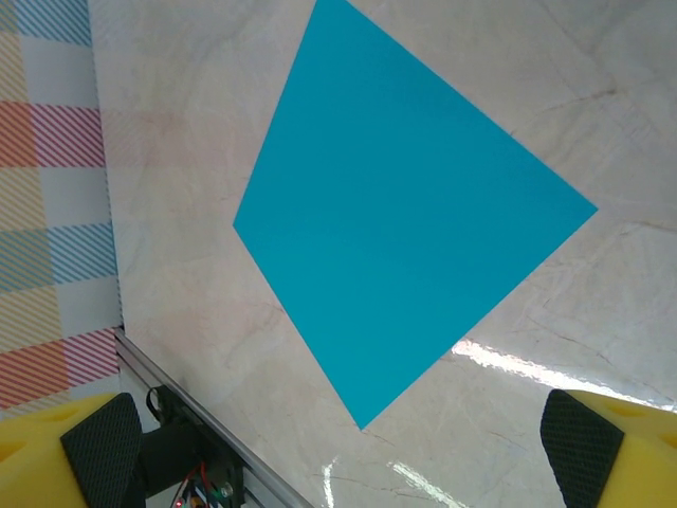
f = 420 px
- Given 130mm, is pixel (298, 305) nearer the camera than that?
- No
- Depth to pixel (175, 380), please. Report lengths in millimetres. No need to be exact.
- I'd estimate 508mm.
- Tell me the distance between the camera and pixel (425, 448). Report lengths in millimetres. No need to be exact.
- Maybe 227mm.
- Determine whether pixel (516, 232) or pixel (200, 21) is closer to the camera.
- Closer: pixel (516, 232)
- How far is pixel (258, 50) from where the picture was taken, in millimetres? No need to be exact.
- Depth: 285mm.
